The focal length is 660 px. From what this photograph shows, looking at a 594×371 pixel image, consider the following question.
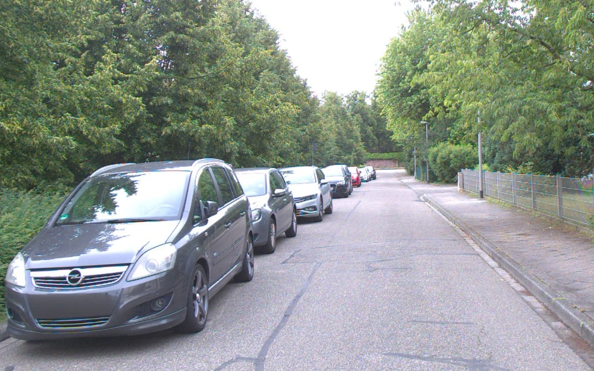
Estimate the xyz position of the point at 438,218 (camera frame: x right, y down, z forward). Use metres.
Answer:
(3.83, 0.85, 17.82)

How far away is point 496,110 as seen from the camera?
12.1 meters

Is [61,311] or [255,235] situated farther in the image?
[255,235]

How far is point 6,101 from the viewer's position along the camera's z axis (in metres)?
10.1

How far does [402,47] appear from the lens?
5371 cm

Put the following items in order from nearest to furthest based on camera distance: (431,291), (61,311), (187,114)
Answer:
1. (61,311)
2. (431,291)
3. (187,114)

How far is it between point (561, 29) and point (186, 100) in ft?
33.7

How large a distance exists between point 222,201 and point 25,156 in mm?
5665

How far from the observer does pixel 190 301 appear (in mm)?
6015

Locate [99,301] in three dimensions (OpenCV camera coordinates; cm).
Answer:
(-160, 89, 549)

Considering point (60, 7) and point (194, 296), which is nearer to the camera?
point (194, 296)

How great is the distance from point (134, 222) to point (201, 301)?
96 centimetres

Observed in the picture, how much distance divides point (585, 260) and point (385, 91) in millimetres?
45887

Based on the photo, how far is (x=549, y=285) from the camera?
7.51 metres

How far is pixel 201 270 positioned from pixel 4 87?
786cm

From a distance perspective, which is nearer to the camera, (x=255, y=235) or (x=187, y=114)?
(x=255, y=235)

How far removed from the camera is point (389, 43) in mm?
53198

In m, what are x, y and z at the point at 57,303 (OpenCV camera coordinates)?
(-1.99, 0.93, 5.67)

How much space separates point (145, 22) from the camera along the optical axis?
17.3 meters

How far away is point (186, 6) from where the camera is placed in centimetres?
1918

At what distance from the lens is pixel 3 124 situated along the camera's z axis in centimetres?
963

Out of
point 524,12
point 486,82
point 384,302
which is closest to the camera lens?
point 384,302

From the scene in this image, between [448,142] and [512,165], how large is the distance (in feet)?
75.4
